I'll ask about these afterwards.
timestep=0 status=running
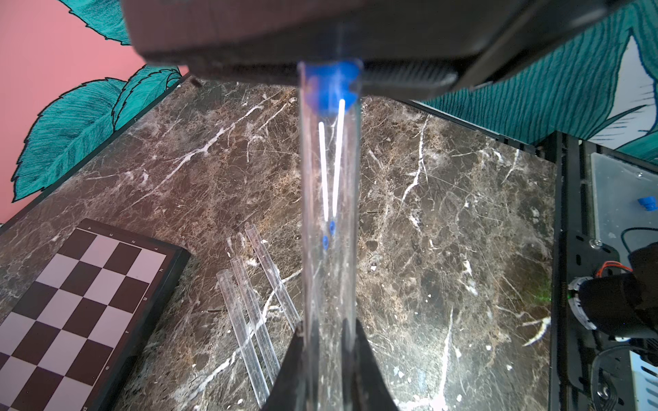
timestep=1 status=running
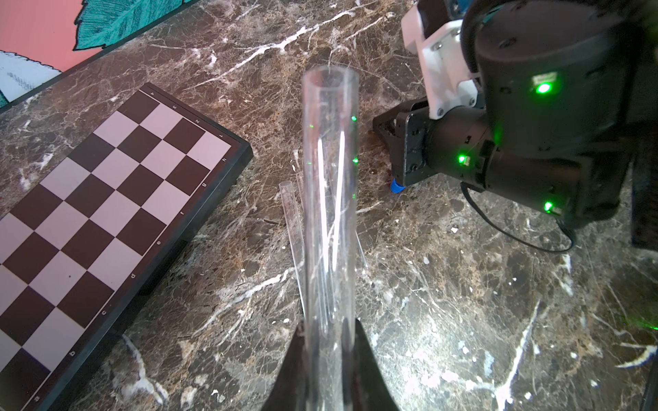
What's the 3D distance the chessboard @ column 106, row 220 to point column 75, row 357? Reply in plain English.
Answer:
0.105 meters
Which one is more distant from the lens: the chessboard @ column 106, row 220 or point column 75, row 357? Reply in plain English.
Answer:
The chessboard @ column 106, row 220 lies farther out.
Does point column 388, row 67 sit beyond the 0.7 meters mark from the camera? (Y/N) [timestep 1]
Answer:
N
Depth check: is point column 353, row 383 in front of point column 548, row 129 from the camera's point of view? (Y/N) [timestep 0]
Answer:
Y
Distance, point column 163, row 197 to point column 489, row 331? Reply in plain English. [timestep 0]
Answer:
Roughly 0.490 meters.
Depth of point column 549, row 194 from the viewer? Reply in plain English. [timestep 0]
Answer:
It's 0.389 meters away.
